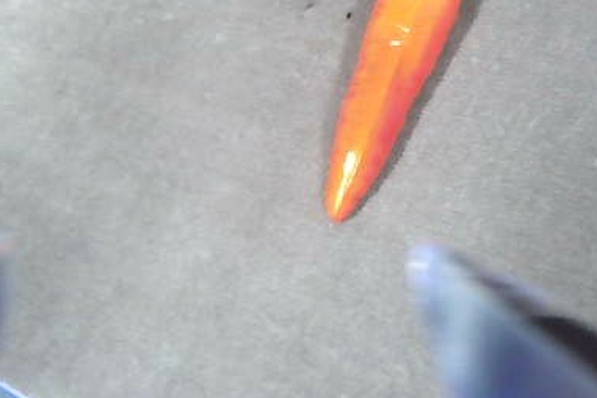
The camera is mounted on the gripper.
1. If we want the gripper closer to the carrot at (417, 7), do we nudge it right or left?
right
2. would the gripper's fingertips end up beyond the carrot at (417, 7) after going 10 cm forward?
no
